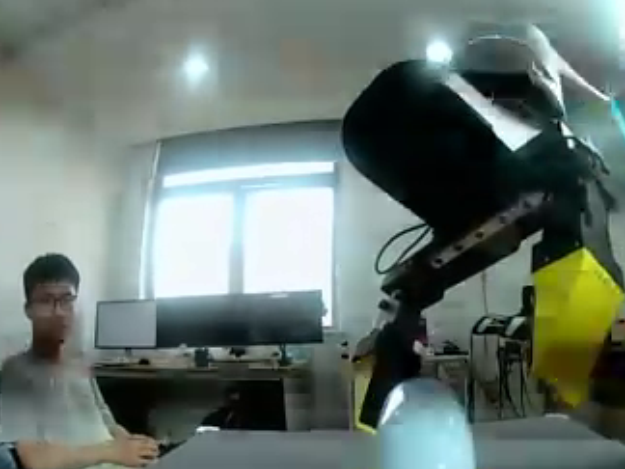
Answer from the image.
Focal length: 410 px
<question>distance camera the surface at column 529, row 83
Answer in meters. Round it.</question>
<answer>About 0.21 meters from the camera.</answer>
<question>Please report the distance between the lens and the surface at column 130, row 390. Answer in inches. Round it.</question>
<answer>Estimated at 98 inches.</answer>
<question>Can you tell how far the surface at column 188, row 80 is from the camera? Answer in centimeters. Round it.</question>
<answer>Roughly 252 centimeters.</answer>
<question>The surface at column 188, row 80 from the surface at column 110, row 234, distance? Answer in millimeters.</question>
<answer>1310 millimeters</answer>
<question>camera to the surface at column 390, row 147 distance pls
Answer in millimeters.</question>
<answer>I'd estimate 187 millimeters.</answer>
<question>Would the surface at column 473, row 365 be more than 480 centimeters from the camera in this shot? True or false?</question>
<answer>False</answer>
